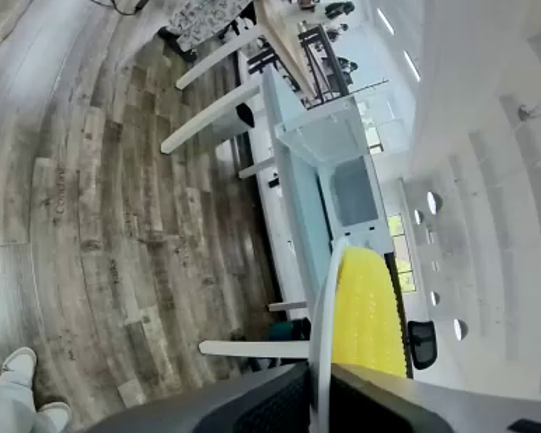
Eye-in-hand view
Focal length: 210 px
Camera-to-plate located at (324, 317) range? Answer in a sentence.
Seen from the camera, the plate located at (324, 317) lies at a depth of 0.09 meters.
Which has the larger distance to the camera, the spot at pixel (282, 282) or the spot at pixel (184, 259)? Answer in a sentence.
In this photo, of the spot at pixel (282, 282) and the spot at pixel (184, 259), the more distant one is the spot at pixel (282, 282).
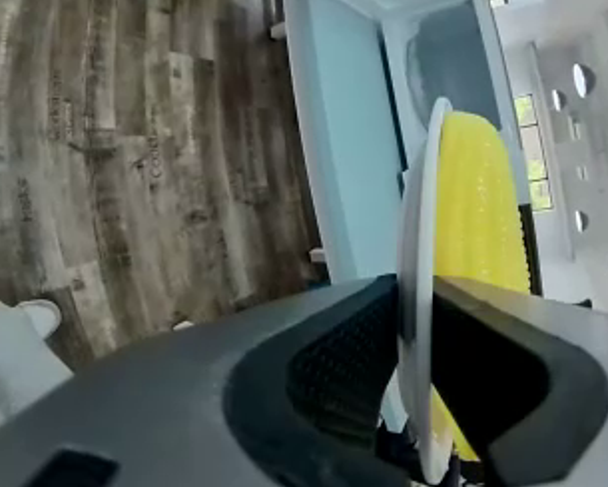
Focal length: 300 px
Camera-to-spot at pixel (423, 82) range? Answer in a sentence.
Seen from the camera, the spot at pixel (423, 82) lies at a depth of 0.55 meters.
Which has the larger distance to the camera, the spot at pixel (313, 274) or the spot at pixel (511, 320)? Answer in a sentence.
In this photo, of the spot at pixel (313, 274) and the spot at pixel (511, 320), the more distant one is the spot at pixel (313, 274).
